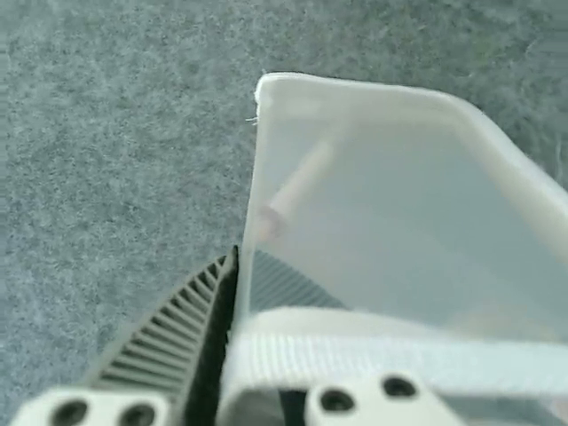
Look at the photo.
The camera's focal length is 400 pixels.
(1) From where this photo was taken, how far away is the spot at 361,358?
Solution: 66 millimeters
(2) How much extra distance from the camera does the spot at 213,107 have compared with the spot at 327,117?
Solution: 52 millimeters
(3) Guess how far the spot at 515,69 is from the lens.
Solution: 254 millimeters
